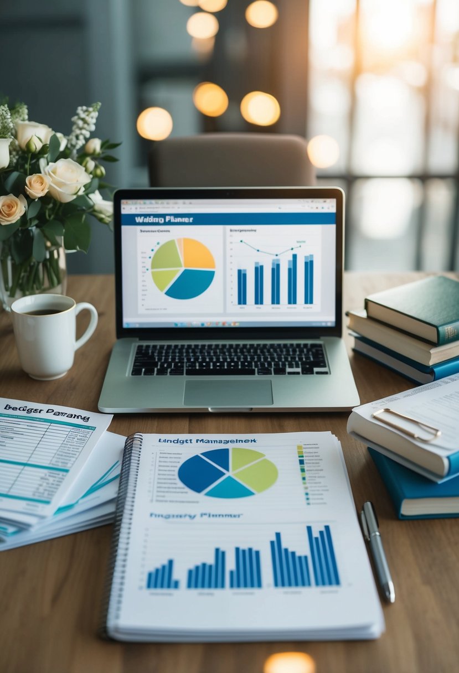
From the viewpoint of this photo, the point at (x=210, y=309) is 118.3 cm away.
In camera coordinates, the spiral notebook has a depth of 83.8 cm.
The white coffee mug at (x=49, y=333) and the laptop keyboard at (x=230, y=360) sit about 21.9 cm from each other.
